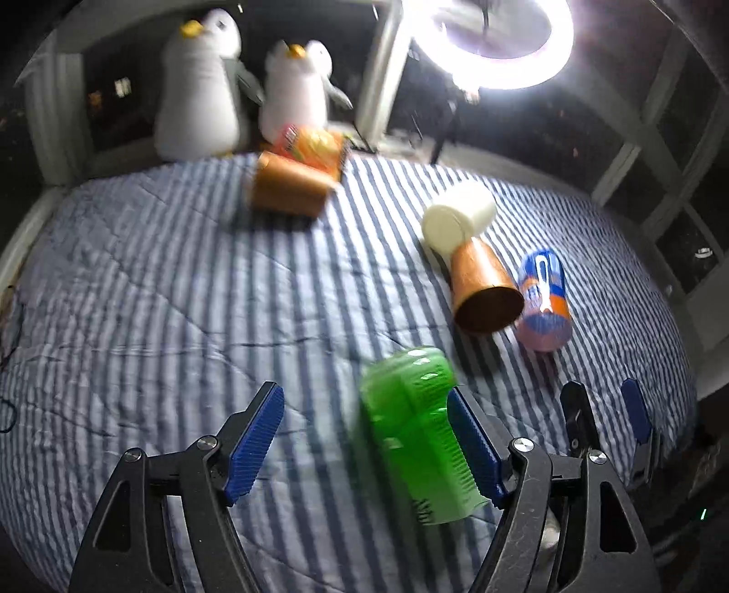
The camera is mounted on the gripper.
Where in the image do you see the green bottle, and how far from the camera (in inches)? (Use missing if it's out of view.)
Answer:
(419,434), 6.0 inches
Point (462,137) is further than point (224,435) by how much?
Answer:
Roughly 20.2 inches
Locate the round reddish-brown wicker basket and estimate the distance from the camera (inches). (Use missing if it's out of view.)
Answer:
missing
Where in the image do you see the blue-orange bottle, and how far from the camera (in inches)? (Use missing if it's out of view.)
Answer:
(545,299), 10.6 inches
